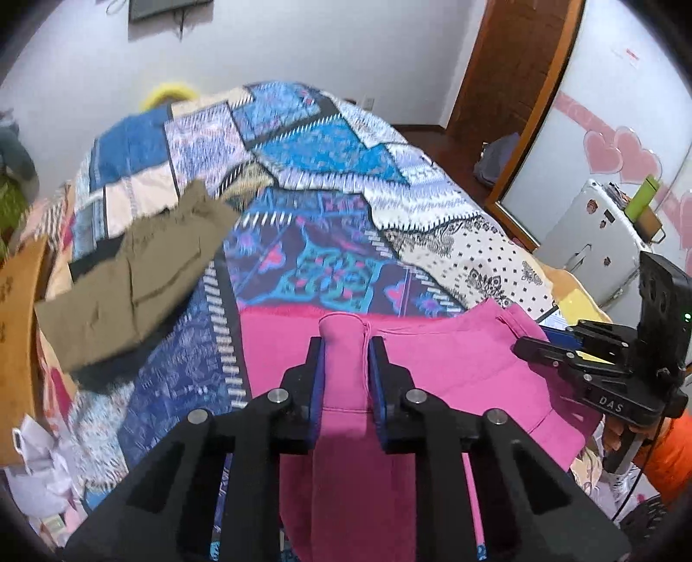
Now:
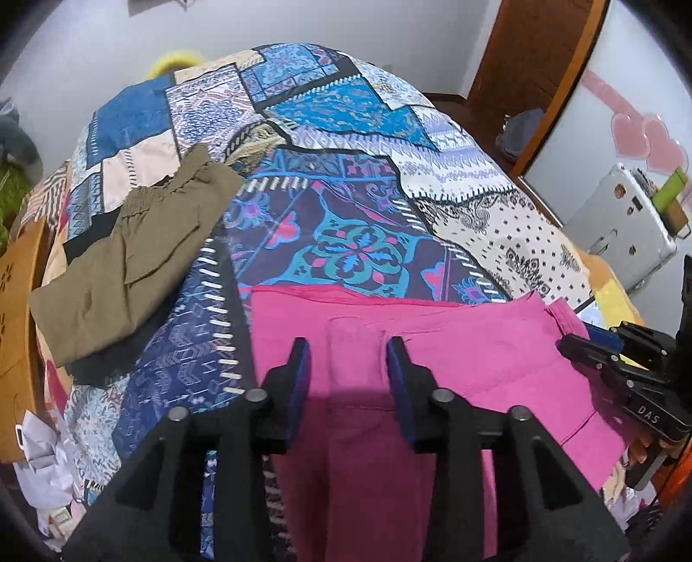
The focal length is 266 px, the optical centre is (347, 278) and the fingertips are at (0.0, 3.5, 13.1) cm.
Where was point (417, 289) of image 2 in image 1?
[379, 302]
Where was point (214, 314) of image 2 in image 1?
[216, 324]
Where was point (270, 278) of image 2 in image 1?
[262, 295]
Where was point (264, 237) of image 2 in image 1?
[257, 263]
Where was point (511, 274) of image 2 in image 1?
[469, 289]
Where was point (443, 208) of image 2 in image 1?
[411, 237]
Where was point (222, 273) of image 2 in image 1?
[222, 290]
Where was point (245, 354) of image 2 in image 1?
[241, 357]
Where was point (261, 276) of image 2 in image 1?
[255, 293]
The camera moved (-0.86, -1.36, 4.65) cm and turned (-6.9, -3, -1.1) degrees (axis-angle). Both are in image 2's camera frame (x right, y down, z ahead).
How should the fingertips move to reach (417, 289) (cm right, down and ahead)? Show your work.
In image 1: (379, 302)
Lens distortion: small
With the camera's turn undone = (379, 302) rotated by (6.9, 3, 1.1) degrees = (393, 271)
Shift in x = 393 − 417 = -24 px
Pixels from centre = 393 − 347 = 46 px
Depth = (focal length × move right − pixels from centre × move ahead) ÷ shift = (266 × (-0.86) − 46 × 4.65) ÷ (-24) = (-228.76 − 213.9) ÷ (-24) = -442.66 ÷ (-24) = 18.4 cm
Right of the camera = (x − centre x) × depth ÷ focal length = (417 − 347) × 18.4 ÷ 266 = 4.8 cm
Down from the camera = (y − centre y) × depth ÷ focal length = (289 − 278) × 18.4 ÷ 266 = 0.8 cm
Offset = (right, down, depth) − fingertips = (4.8, 0.8, 18.4) − (0.0, 3.5, 13.1) = (4.8, -2.7, 5.3) cm
Between the fingers? no
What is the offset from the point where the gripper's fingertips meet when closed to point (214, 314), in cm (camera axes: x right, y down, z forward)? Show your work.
In image 1: (216, 324)
Lens distortion: noticeable, but triangulation still works here
With the camera's turn undone = (216, 324) rotated by (6.9, 3, 1.1) degrees = (234, 289)
Shift in y = 289 − 314 = -25 px
Pixels from centre = 289 − 278 = 11 px
Depth = (focal length × move down − pixels from centre × move ahead) ÷ shift = (266 × (-1.36) − 11 × 4.65) ÷ (-25) = (-361.76 − 51.15) ÷ (-25) = -412.91 ÷ (-25) = 16.5 cm
Right of the camera ≈ -9.1 cm
Down from the camera ≈ 2.4 cm
Offset = (right, down, depth) − fingertips = (-9.1, 2.4, 16.5) − (0.0, 3.5, 13.1) = (-9.1, -1.1, 3.4) cm
Between the fingers? no
